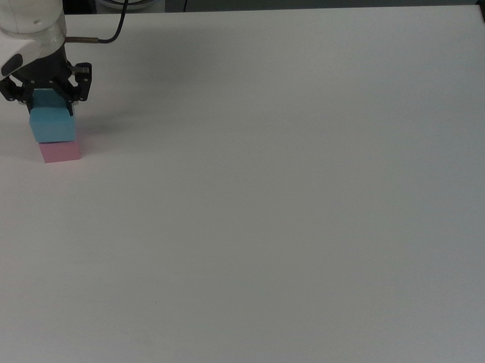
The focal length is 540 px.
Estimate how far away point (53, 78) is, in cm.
76.4
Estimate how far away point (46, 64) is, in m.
0.71
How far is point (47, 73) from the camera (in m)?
0.72
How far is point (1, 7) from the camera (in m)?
0.61
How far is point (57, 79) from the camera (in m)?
0.77
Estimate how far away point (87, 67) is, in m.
0.78
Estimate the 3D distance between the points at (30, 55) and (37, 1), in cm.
8.1
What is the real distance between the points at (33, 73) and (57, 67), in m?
0.03
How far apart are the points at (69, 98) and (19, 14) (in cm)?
20.9
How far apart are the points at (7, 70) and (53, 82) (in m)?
0.11
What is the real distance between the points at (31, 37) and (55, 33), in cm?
3.3
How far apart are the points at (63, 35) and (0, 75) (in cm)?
9.4
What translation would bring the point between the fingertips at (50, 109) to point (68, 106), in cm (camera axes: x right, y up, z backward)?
3.3, 0.1, 2.4
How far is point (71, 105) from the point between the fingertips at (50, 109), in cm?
4.2
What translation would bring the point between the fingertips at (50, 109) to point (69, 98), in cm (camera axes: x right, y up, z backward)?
3.7, 0.8, 4.4
